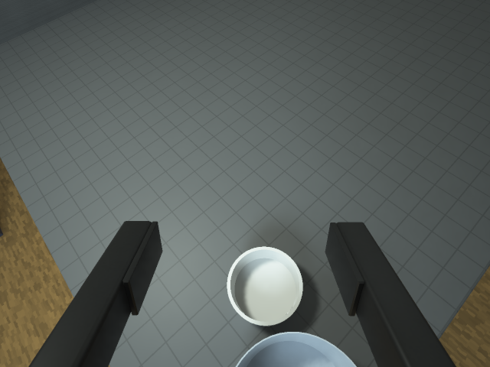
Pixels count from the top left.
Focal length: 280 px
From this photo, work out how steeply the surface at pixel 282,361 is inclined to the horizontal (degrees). 0
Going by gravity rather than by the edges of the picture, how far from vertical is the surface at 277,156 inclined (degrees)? 90
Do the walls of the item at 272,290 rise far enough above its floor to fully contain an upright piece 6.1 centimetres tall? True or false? False
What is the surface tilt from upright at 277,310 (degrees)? 90
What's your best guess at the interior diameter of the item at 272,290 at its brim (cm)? 8.0
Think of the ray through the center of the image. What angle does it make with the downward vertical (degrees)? 31
